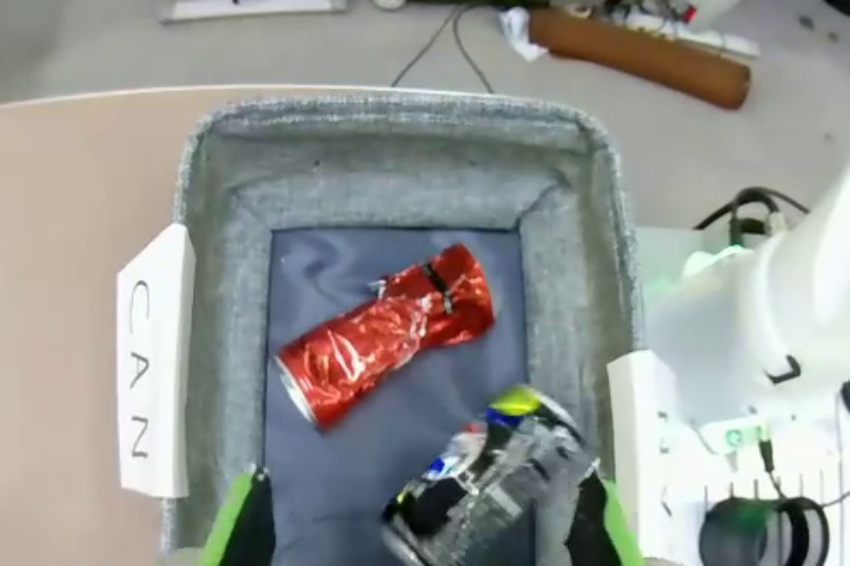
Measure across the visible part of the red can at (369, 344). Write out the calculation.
Actual size ≈ 12.3 cm
Edges: (289, 393), (485, 274)
Size in the image = sqrt((485 - 289)^2 + (393 - 274)^2) = 229 px
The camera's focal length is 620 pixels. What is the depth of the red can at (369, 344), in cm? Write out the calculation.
Depth = focal length * actual size / size in the image = 620 * 12.3 / 229 = 33.3 cm
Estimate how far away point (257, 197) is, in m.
0.369
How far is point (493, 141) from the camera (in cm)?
32.3
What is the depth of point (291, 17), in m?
1.407
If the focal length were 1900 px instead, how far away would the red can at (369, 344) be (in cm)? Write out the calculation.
Depth = focal length * actual size / size in the image = 1900 * 12.3 / 229 = 102.1 cm
